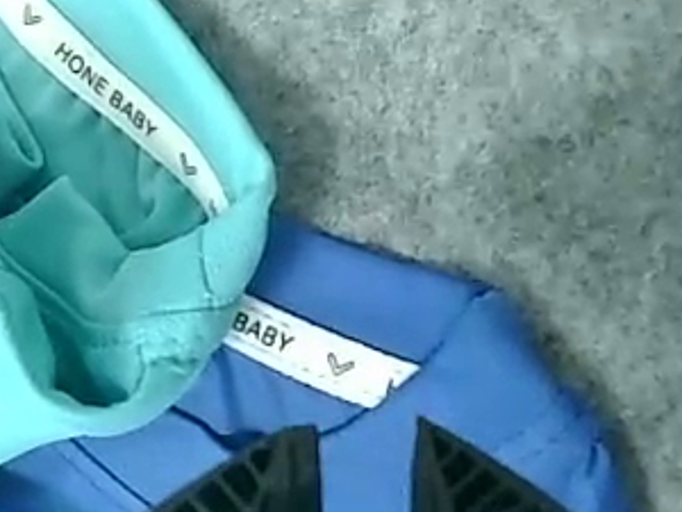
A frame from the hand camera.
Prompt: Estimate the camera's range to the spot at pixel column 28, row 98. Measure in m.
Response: The distance between the lens and the spot at pixel column 28, row 98 is 0.209 m.

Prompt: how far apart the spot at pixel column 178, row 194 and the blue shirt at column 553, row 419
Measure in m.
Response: Between the spot at pixel column 178, row 194 and the blue shirt at column 553, row 419, the distance is 0.083 m.

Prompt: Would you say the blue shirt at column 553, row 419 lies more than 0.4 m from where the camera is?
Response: no

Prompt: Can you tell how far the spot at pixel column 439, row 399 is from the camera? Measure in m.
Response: Along the camera's viewing axis, the spot at pixel column 439, row 399 is 0.171 m out.

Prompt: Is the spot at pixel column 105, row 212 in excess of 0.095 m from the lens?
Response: yes

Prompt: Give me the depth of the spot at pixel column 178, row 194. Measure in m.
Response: In this image, the depth of the spot at pixel column 178, row 194 is roughly 0.197 m.

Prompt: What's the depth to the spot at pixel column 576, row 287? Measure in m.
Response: The camera sees the spot at pixel column 576, row 287 at a depth of 0.167 m.

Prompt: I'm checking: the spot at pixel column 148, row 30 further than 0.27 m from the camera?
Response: no

